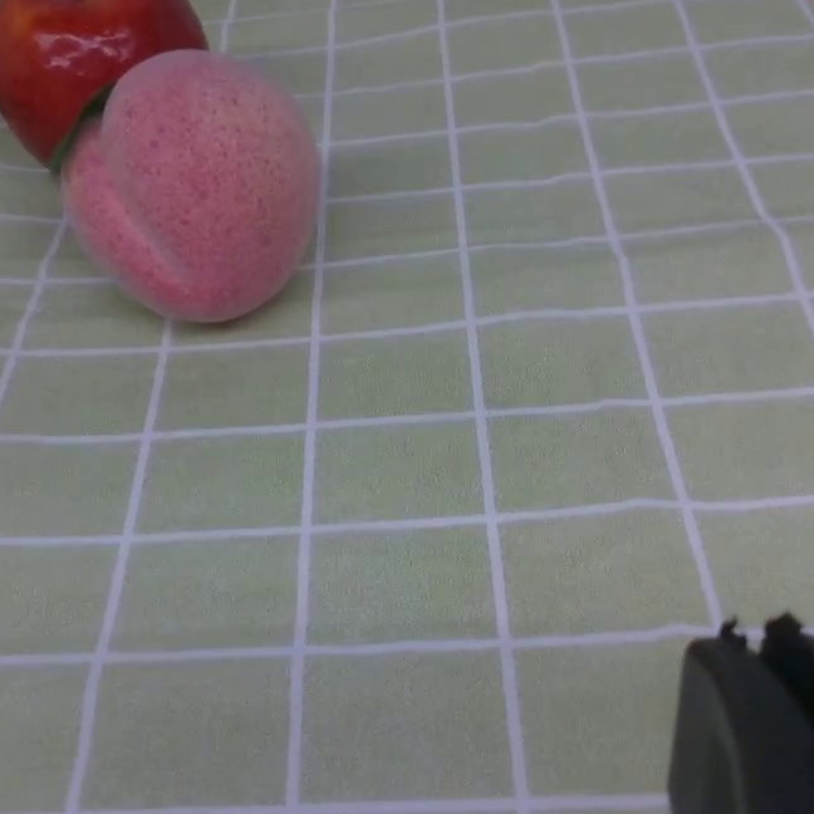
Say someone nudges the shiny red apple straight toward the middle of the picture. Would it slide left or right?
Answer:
right
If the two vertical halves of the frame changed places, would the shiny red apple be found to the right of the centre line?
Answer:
yes
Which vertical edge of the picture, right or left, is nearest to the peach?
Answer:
left
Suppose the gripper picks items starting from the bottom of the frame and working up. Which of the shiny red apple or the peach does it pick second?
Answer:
the shiny red apple
